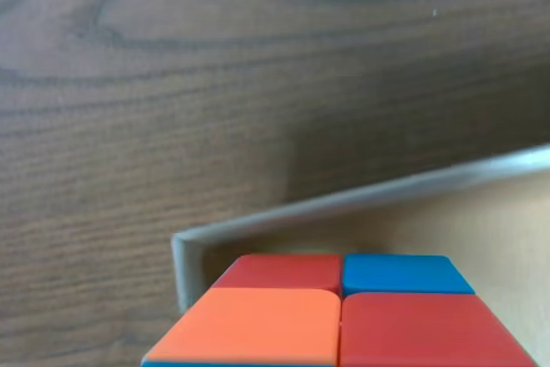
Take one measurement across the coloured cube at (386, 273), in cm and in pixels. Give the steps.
True size ≈ 2.5 cm
Edges: (342, 275), (457, 271)
Size in the image = √((457 − 342)² + (275 − 271)²) = 115 px
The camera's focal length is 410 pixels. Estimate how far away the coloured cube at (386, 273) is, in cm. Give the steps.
Distance = focal length × true size ÷ size in the image = 410 × 2.5 ÷ 115 = 8.9 cm
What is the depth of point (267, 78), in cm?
21.7
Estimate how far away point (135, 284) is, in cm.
20.6
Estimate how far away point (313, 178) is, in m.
0.206
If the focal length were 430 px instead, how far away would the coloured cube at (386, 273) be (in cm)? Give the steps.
Distance = focal length × true size ÷ size in the image = 430 × 2.5 ÷ 115 = 9.3 cm
